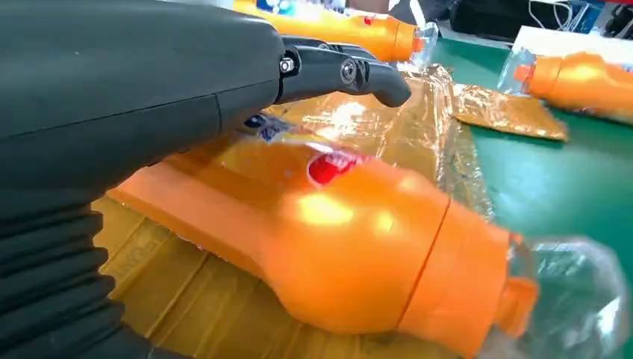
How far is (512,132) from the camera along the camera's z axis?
339mm

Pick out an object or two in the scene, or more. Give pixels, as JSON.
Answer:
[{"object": "bottle", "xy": [351, 247]}]

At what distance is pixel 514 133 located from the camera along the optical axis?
34.2 cm
